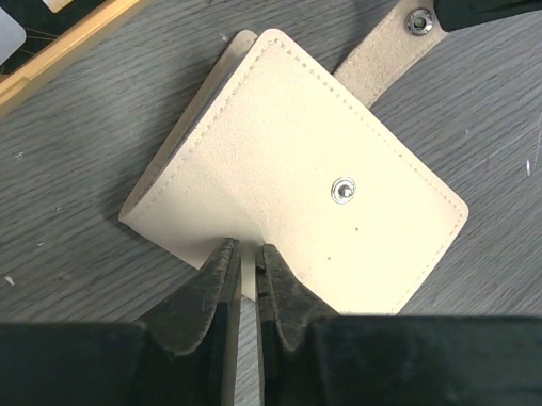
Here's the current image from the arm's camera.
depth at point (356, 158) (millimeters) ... 152
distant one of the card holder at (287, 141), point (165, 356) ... card holder at (287, 141)
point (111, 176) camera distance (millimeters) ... 144
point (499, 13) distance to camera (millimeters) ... 149
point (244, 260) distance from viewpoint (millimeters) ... 149
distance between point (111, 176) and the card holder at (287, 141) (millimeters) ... 57
